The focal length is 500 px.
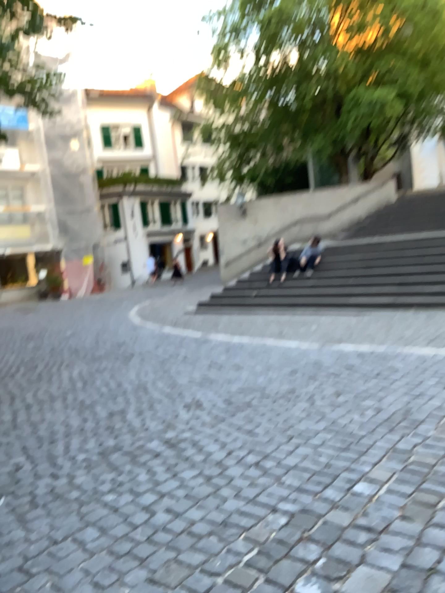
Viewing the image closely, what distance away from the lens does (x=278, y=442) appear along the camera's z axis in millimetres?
3465

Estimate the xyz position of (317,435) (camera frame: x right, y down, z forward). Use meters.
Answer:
(0.68, 1.03, 3.53)

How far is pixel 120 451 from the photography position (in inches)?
143

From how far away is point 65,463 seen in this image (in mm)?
3564

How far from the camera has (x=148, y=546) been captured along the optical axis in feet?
7.86

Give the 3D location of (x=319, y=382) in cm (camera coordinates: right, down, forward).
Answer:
(97, 91, 491)

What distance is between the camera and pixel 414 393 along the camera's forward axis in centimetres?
428

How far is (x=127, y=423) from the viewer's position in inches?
168

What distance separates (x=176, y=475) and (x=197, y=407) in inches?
53.6

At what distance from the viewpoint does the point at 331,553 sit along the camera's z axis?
7.15 ft

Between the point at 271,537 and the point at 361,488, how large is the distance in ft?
2.16

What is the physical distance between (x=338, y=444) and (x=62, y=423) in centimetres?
250

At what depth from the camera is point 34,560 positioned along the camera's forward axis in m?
2.39

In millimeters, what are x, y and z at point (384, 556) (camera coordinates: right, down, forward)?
(700, 1141, 2131)

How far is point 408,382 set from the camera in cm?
465

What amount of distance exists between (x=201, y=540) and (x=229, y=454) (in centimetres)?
97
